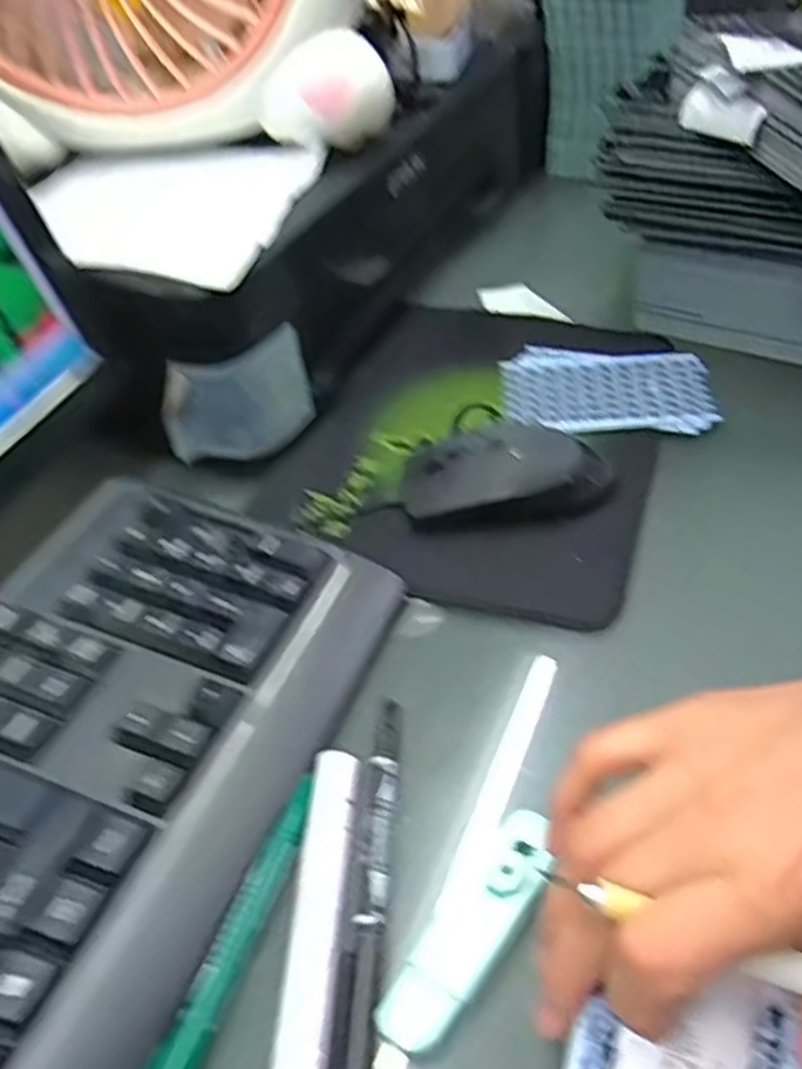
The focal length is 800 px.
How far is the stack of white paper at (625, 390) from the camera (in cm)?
49.5
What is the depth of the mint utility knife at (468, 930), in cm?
27.8
